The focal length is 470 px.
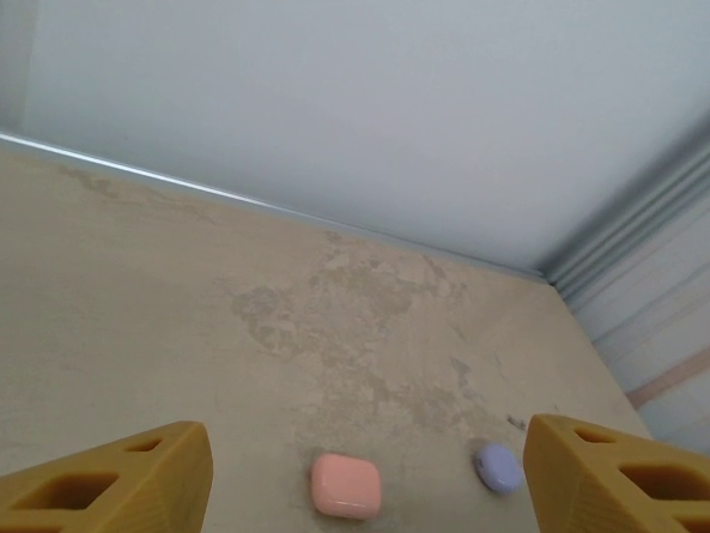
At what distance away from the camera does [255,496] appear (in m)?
0.338

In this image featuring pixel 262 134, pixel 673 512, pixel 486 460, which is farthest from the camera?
pixel 262 134

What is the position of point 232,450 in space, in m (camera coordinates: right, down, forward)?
(-0.092, 0.139, 0.352)

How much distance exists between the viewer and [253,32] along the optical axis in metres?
0.504

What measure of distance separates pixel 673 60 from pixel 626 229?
0.302 metres

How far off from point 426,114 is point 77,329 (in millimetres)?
492

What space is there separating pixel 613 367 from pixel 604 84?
0.498 metres

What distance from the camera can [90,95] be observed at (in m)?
0.512

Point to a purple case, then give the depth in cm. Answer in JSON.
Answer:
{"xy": [497, 468], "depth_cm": 46.2}

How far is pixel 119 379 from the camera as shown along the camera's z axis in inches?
13.45

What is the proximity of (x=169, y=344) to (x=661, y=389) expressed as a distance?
796 millimetres

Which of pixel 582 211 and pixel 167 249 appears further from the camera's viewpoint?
pixel 582 211

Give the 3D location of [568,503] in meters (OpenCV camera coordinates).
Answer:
(0.034, 0.037, 0.072)

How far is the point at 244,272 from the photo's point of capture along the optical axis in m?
0.483

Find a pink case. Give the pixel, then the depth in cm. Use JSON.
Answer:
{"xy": [344, 484], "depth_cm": 36.0}

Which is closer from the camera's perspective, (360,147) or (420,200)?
(360,147)

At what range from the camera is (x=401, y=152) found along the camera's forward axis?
0.679m

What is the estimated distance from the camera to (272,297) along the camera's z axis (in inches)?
18.90

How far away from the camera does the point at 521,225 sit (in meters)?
0.887
